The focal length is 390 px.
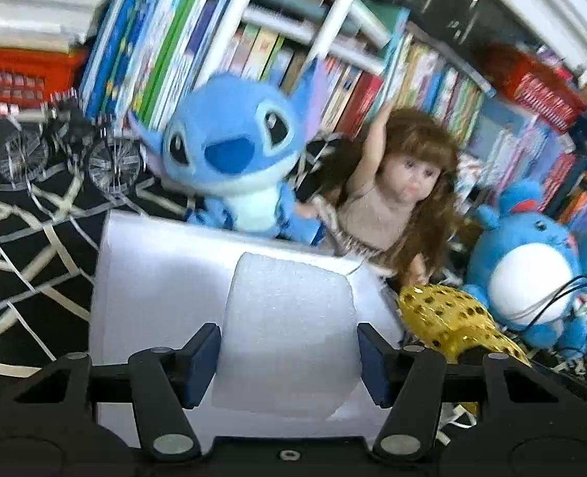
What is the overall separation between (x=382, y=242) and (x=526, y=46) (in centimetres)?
48.1

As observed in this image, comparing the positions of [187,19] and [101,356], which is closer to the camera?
[101,356]

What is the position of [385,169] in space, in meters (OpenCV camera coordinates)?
(0.112, -0.084, 0.460)

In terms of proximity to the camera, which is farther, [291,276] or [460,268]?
[460,268]

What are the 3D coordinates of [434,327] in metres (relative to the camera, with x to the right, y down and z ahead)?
(0.091, 0.057, 0.233)

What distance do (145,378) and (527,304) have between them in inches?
23.05

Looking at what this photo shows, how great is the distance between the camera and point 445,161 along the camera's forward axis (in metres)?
0.439

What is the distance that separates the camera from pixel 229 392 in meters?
0.134

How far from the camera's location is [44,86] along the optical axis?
0.345 metres

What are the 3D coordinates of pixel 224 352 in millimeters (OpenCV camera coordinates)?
(-24, 40, 131)

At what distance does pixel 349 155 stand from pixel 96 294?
350 mm

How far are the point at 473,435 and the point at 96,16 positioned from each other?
1.492 feet

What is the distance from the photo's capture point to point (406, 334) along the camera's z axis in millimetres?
389

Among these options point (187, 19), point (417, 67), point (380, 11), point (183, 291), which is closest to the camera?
point (183, 291)

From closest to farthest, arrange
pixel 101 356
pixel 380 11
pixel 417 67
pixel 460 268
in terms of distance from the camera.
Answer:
1. pixel 101 356
2. pixel 380 11
3. pixel 417 67
4. pixel 460 268

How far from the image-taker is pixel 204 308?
0.337 metres

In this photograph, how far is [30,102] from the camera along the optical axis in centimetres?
34.9

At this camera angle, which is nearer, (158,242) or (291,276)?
(291,276)

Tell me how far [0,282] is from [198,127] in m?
0.231

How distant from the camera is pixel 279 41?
1.466 ft

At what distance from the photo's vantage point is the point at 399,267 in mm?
508

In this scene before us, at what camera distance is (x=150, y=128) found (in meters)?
0.447

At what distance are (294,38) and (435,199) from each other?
0.272m
